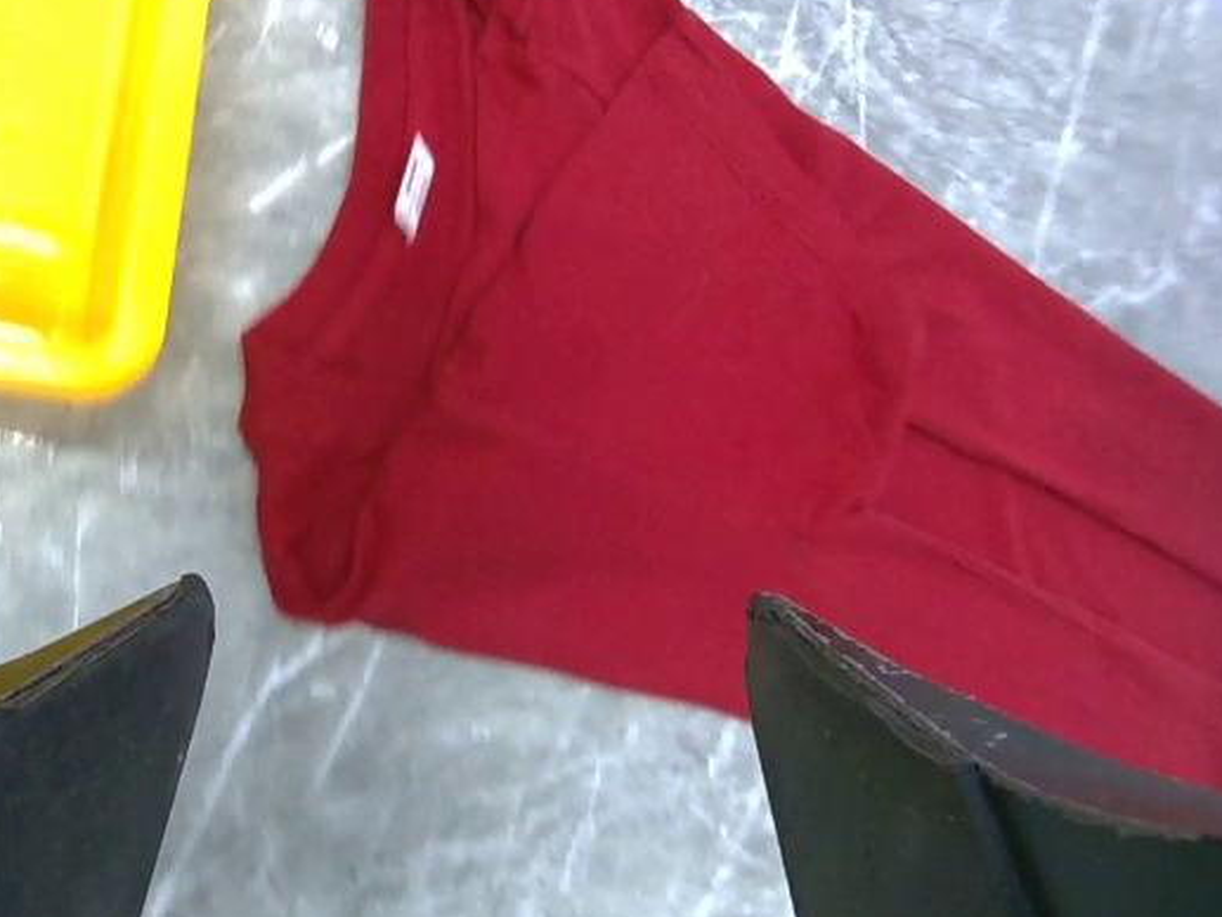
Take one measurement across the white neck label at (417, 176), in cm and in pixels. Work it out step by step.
Physical size ~ 3.1 cm
Endpoints: (401, 233), (427, 144)
Size in the image = sqrt((427 - 401)**2 + (233 - 144)**2) = 93 px
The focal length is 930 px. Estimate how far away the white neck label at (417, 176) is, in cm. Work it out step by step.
Distance = focal length * physical size / size in the image = 930 * 3.1 / 93 = 31.0 cm
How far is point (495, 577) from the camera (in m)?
0.314
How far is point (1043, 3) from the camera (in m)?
0.507
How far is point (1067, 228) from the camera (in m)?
0.510
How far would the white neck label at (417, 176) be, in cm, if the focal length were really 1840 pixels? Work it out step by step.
Distance = focal length * physical size / size in the image = 1840 * 3.1 / 93 = 61.3 cm
